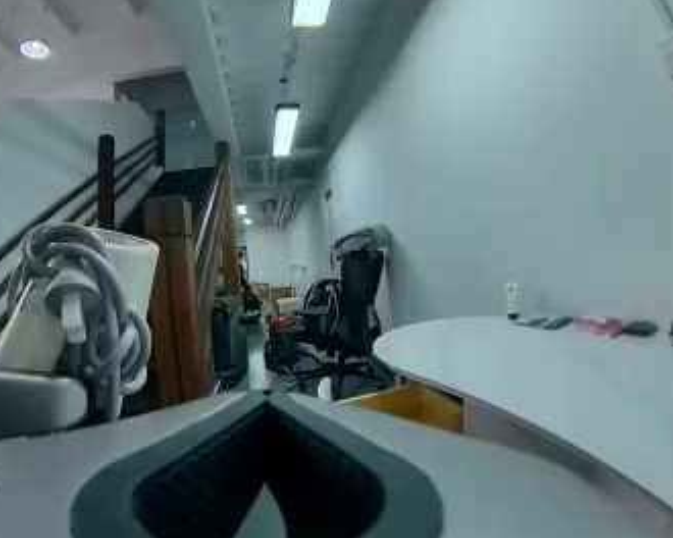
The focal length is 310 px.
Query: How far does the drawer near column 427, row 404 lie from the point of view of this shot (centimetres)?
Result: 84 centimetres
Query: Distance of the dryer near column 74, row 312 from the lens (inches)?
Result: 4 inches
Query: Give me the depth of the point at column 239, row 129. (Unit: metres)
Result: 2.97 metres
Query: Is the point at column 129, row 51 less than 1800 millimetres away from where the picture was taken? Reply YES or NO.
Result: NO
